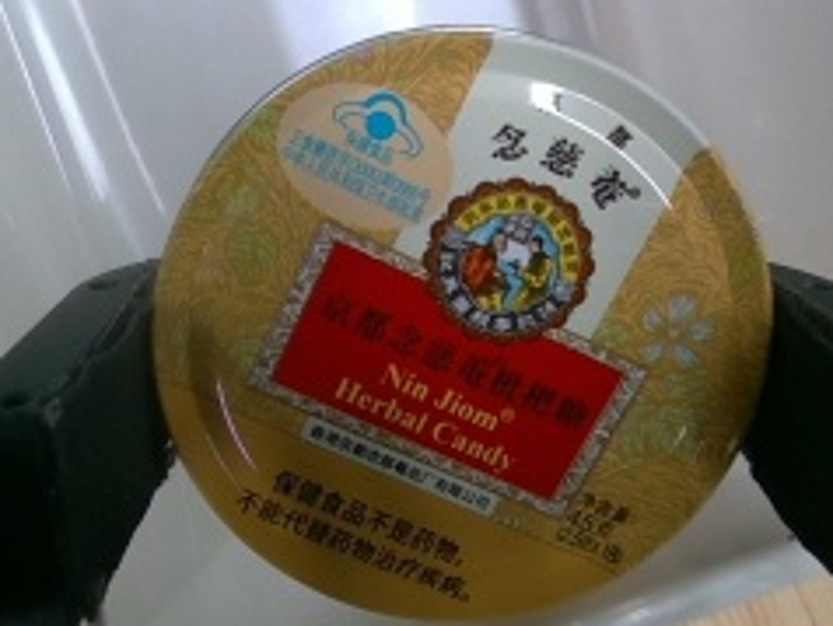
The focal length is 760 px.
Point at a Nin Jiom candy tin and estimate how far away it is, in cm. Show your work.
Location: (463, 292)
Edges: (155, 323), (768, 323)
Span in pixels = 768 − 155 = 613 px
Physical span ≈ 6.0 cm
Depth = focal length × physical span / span in pixels = 760 × 6.0 / 613 = 7.4 cm
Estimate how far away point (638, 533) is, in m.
0.079
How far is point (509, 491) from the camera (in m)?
0.078
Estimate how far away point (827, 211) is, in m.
0.226
